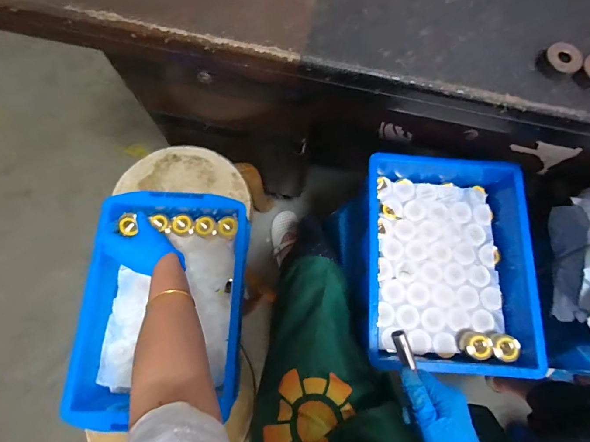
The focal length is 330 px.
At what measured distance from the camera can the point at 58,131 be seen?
3.632 ft

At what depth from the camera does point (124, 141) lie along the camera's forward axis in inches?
45.24

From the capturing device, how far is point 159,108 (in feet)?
2.277

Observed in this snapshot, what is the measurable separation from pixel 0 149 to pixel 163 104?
0.738 m

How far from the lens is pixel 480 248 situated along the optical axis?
1.867 feet

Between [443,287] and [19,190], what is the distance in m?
1.243

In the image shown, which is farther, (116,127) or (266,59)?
(116,127)

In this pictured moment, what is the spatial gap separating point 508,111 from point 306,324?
1.318ft

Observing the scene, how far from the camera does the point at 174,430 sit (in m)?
0.255

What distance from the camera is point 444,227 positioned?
0.567m

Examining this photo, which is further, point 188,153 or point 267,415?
point 188,153

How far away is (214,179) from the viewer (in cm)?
68.0

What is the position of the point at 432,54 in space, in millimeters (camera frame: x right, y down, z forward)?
(159, -192, 373)

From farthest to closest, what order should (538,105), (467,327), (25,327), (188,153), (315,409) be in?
(25,327) > (188,153) > (467,327) > (315,409) > (538,105)

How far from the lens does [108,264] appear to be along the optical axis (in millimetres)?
549

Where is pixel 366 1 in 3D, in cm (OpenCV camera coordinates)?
(8.6, -26.3, 39.1)

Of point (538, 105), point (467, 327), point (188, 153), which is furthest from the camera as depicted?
point (188, 153)

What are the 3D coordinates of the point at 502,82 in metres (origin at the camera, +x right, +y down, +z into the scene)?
(0.239, -0.159, 0.370)

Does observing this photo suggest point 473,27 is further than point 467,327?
No

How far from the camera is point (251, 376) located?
23.17 inches

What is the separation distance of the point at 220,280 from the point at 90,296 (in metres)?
0.200

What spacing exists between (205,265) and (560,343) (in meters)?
0.675

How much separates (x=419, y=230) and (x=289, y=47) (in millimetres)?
371
